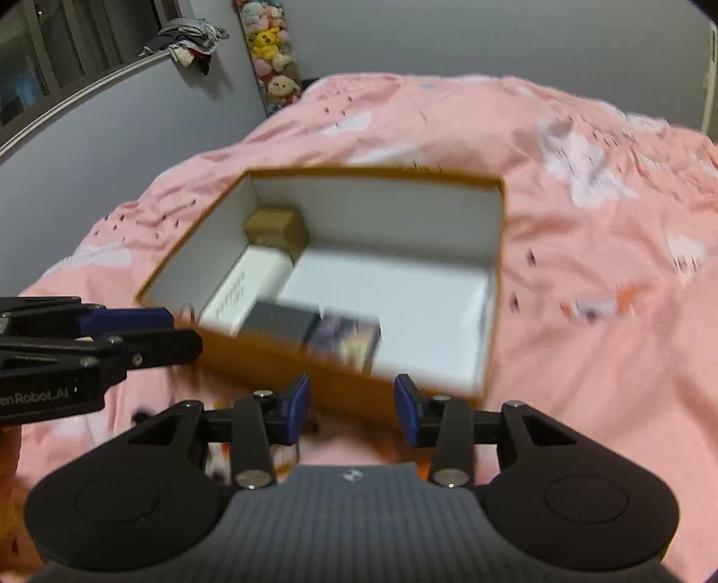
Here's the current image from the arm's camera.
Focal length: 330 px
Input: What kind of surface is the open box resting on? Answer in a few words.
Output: Pink patterned bedding
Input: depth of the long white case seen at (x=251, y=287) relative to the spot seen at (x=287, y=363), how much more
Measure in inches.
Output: Approximately 6.7 inches
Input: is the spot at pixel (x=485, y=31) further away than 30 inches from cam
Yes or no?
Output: Yes
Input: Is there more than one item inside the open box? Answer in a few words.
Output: Yes, there are several.
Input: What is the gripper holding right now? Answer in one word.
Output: Nothing
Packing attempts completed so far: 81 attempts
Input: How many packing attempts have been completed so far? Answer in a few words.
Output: 81 attempts
